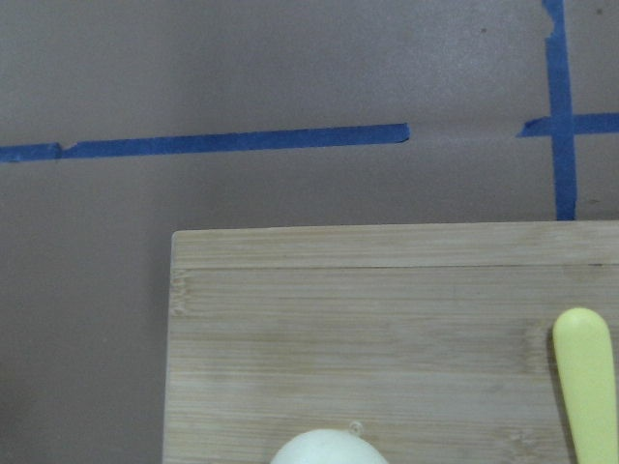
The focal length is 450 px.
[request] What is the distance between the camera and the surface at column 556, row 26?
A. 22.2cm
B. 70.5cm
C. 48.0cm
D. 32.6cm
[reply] A
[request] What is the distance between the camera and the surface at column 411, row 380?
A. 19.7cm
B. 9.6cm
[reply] A
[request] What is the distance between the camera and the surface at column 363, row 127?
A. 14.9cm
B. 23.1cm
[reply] B
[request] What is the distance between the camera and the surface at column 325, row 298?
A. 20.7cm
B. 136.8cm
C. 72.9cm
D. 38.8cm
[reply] A
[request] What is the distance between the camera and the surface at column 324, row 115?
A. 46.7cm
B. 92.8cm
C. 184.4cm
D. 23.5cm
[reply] D
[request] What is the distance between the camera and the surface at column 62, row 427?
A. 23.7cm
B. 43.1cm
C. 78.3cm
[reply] A
